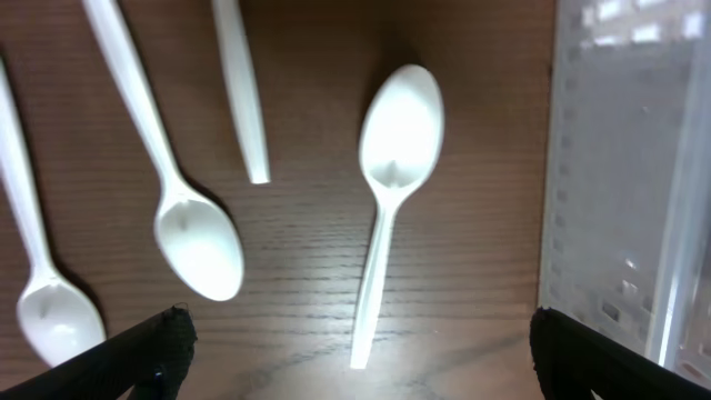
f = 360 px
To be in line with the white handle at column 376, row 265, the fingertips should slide 1.0 cm right.
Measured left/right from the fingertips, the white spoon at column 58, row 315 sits 14.9 cm left.
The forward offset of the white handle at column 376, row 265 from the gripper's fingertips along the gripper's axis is 9.0 cm.
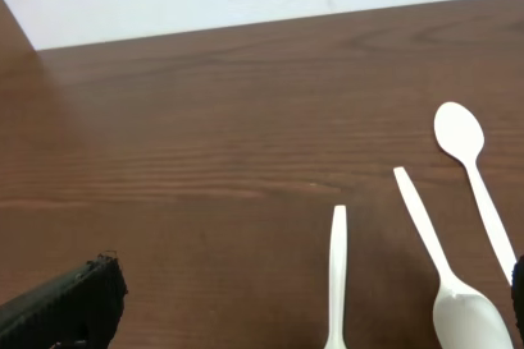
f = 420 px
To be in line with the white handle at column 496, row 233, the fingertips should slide 12.2 cm right.
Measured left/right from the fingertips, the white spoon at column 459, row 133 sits 12.3 cm right.
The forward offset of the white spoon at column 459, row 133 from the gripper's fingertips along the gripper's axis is 24.2 cm.
